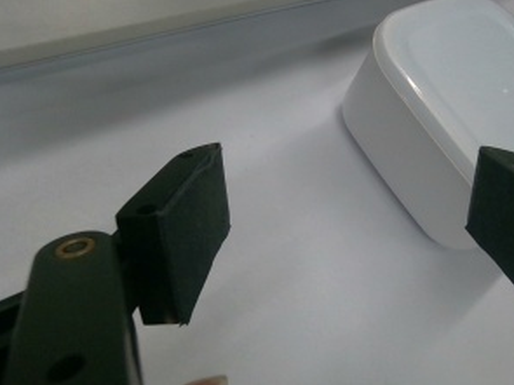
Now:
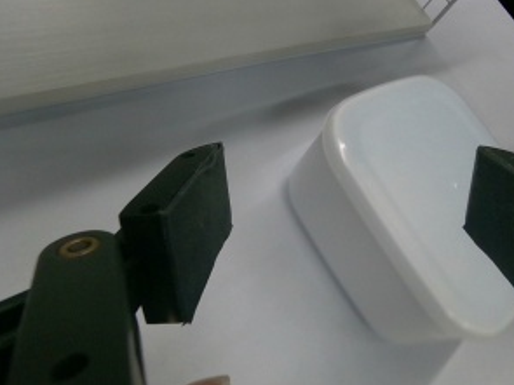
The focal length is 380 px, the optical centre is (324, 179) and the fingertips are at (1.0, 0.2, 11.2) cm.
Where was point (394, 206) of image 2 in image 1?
[447, 104]
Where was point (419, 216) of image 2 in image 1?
[472, 115]
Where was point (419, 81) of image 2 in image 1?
out of view
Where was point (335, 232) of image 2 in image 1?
[389, 143]
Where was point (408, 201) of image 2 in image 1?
[460, 101]
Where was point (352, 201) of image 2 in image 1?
[405, 102]
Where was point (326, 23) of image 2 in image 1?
out of view
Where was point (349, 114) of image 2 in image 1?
[398, 24]
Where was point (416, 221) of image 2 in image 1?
[469, 119]
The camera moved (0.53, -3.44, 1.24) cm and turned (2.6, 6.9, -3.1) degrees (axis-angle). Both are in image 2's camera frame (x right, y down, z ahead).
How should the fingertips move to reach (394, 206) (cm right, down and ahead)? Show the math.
Match in image 1: (447, 104)
Lens distortion: small
Corrected for the turn = (447, 104) rotated by (-2.6, -6.9, 3.1) degrees = (401, 129)
Shift in y = 129 - 206 = -77 px
Pixels from centre = 129 - 179 = -50 px
Depth = (focal length * move down - pixels from centre * move ahead) / shift = (380 * (-3.44) - (-50) * 1.24) / (-77) = (-1307.2 - (-62)) / (-77) = -1245.2 / (-77) = 16.2 cm
Right of the camera = (x - centre x) * depth / focal length = (394 - 324) * 16.2 / 380 = 3.0 cm
Down from the camera = (y - centre y) * depth / focal length = (206 - 179) * 16.2 / 380 = 1.2 cm
Offset = (right, down, depth) - fingertips = (3.0, 1.2, 16.2) - (1.0, 0.2, 11.2) = (2.0, 1.0, 5.0) cm
Would closing now pinch that exact spot? no
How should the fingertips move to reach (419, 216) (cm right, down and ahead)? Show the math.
Match in image 1: (472, 115)
Lens distortion: small
Corrected for the turn = (472, 115) rotated by (-2.6, -6.9, 3.1) degrees = (423, 141)
Shift in y = 141 - 216 = -75 px
Pixels from centre = 141 - 179 = -38 px
Depth = (focal length * move down - pixels from centre * move ahead) / shift = (380 * (-3.44) - (-38) * 1.24) / (-75) = (-1307.2 - (-47.12)) / (-75) = -1260.08 / (-75) = 16.8 cm
Right of the camera = (x - centre x) * depth / focal length = (419 - 324) * 16.8 / 380 = 4.2 cm
Down from the camera = (y - centre y) * depth / focal length = (216 - 179) * 16.8 / 380 = 1.6 cm
Offset = (right, down, depth) - fingertips = (4.2, 1.6, 16.8) - (1.0, 0.2, 11.2) = (3.2, 1.4, 5.6) cm
Would closing now pinch that exact spot? no
